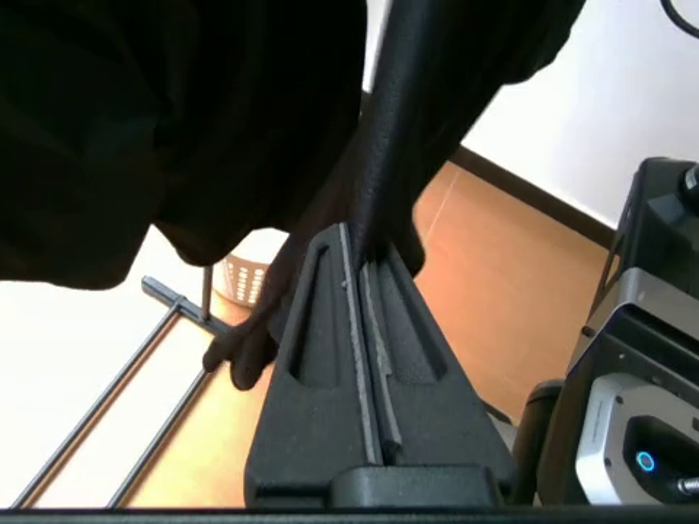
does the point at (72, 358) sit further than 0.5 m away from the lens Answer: yes
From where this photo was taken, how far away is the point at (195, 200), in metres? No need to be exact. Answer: 0.51 m
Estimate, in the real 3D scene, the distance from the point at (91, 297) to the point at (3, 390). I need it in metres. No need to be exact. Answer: 0.30 m
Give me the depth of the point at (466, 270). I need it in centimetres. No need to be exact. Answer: 164 cm
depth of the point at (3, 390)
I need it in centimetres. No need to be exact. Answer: 106 cm
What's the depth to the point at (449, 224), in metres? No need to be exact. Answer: 1.73 m
